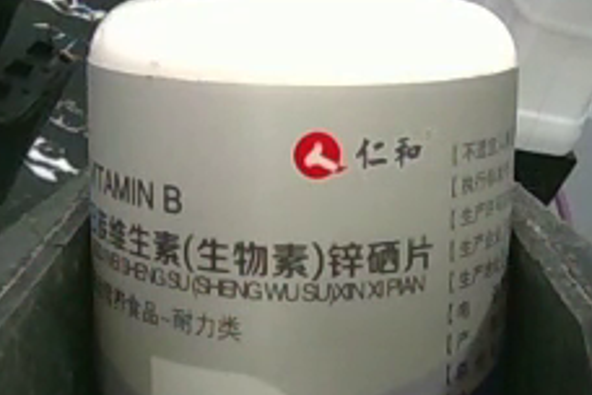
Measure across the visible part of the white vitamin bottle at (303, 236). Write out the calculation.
Physical span ~ 4.5 cm
Edges: (94, 236), (507, 236)
Span in the image = 507 - 94 = 413 px
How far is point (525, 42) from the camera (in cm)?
44.5
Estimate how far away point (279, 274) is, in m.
0.101
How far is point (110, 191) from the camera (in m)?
0.110
